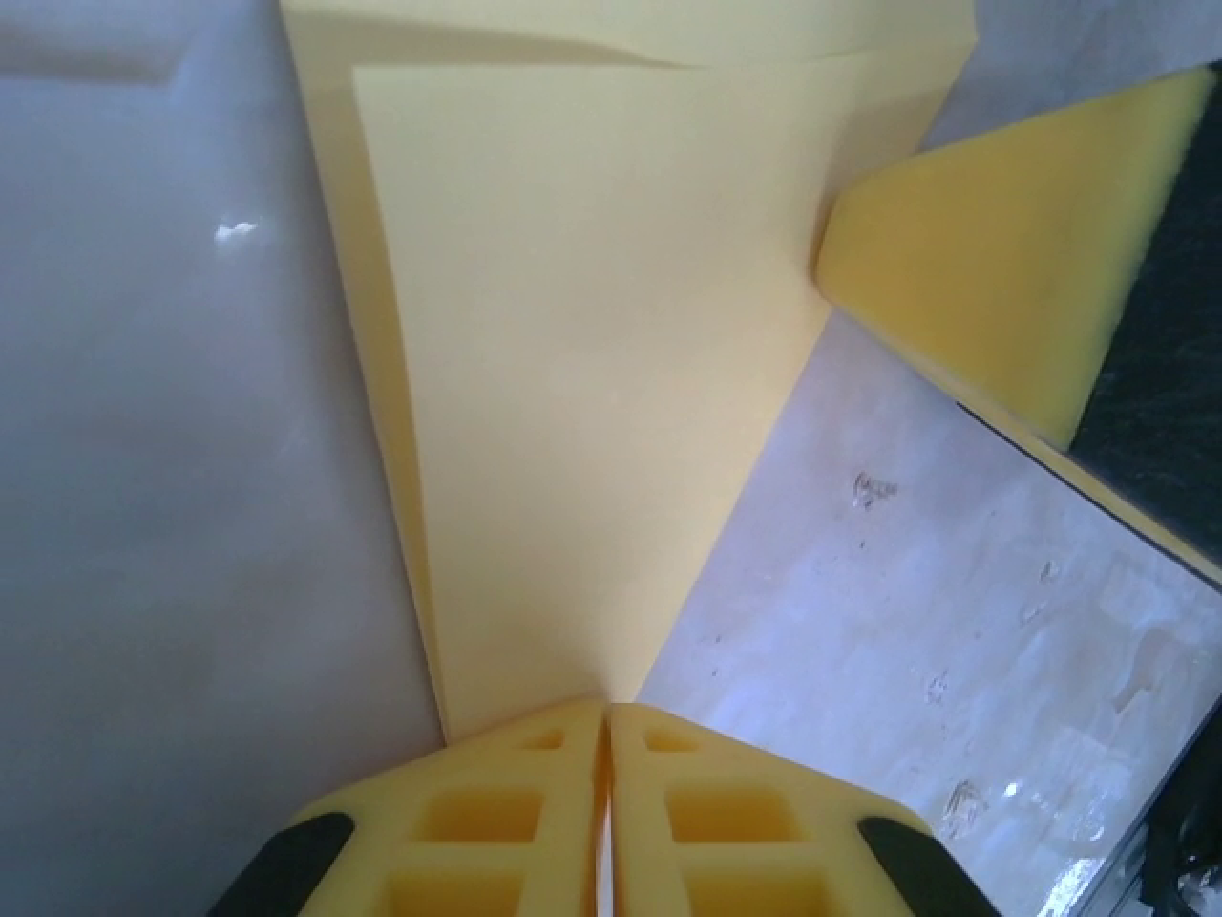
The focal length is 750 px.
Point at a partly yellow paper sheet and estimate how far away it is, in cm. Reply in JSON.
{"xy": [600, 228], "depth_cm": 7.7}
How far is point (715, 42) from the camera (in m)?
0.080
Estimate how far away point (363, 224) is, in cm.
6.3
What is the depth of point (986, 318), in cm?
7.0
